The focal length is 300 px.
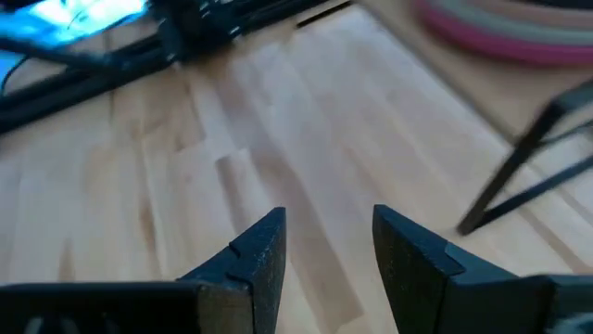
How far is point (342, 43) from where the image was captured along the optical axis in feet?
1.50

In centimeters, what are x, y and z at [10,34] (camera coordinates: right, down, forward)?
(-40.1, -18.3, 41.1)

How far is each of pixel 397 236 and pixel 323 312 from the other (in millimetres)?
225

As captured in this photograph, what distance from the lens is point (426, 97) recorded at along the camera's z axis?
0.38 metres

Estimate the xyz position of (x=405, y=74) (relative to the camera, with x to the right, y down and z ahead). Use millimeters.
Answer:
(141, -126, 406)

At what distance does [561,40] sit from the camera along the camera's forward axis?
0.17 metres

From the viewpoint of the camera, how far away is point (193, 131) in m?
0.41

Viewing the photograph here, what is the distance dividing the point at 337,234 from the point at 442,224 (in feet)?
0.34

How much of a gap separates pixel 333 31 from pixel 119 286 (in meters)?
0.50

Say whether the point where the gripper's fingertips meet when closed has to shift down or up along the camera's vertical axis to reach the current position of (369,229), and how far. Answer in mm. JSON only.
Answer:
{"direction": "down", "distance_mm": 45}

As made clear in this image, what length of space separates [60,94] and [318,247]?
1.608ft

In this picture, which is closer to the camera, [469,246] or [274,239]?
[274,239]

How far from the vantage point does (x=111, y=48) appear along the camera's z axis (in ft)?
1.80

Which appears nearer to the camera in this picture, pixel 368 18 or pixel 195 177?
pixel 195 177

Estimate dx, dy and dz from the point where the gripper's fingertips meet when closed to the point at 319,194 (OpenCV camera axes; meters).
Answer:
(0.009, 0.011, 0.228)

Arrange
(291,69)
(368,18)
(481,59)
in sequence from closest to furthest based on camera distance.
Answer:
(481,59), (291,69), (368,18)

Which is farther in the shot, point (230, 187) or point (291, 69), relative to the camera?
point (291, 69)

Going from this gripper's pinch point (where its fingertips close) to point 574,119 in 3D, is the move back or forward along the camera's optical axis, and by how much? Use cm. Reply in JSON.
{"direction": "forward", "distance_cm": 4.1}

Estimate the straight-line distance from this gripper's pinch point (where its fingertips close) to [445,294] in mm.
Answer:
52

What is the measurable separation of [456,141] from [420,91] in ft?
0.28

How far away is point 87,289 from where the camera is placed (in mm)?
35

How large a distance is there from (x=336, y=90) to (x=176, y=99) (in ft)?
0.79

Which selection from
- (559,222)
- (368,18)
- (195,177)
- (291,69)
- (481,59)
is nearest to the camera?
(481,59)

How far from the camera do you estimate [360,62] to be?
0.43 metres

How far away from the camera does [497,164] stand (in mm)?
320

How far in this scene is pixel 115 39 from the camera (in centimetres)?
56.1

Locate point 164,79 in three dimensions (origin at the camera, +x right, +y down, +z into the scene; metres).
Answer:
(-0.220, -0.142, 0.480)
